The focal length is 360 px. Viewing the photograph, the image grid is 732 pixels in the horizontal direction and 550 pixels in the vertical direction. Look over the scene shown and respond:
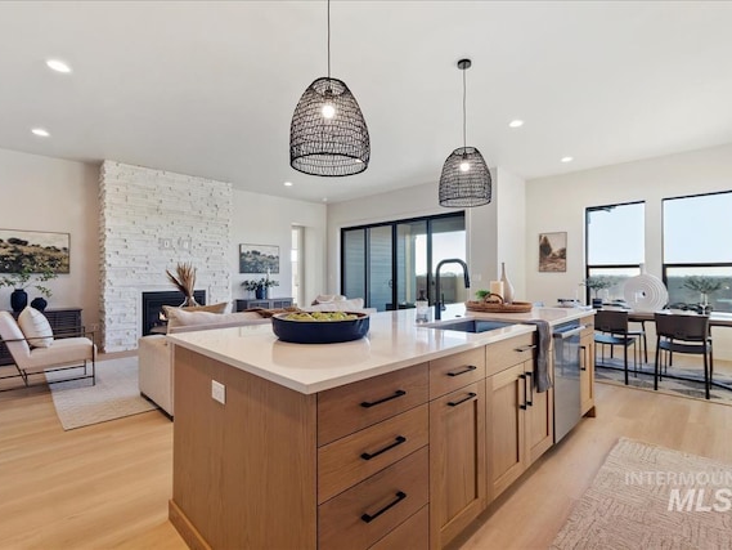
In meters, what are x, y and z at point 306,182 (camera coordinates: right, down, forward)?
(-1.12, -1.76, 6.93)

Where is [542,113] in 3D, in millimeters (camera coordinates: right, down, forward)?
(1955, -1783, 4007)

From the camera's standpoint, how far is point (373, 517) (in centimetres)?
117

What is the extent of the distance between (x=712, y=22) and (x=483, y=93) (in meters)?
1.65

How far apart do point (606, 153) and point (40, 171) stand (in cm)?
831

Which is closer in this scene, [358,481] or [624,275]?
[358,481]

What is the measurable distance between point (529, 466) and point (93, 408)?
141 inches

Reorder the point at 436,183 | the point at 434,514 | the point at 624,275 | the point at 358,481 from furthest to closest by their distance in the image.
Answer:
the point at 436,183
the point at 624,275
the point at 434,514
the point at 358,481

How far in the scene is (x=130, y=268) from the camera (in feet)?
19.1

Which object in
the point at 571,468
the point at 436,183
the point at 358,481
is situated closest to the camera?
the point at 358,481

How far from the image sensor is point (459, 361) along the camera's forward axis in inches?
62.0

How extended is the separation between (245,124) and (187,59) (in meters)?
1.28

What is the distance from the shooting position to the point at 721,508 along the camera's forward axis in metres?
1.89

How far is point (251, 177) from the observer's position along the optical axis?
21.6 feet

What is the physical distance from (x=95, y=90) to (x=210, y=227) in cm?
332

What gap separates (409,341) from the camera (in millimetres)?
1615

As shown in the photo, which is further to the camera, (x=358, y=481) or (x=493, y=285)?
(x=493, y=285)

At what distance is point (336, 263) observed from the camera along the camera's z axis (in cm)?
887

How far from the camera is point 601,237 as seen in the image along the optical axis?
19.6 feet

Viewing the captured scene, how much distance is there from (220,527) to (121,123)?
456 centimetres

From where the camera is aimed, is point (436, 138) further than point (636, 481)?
Yes

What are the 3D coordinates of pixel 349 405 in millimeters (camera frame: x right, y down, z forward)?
(-51, 402, 1129)

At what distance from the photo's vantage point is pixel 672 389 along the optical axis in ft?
12.2
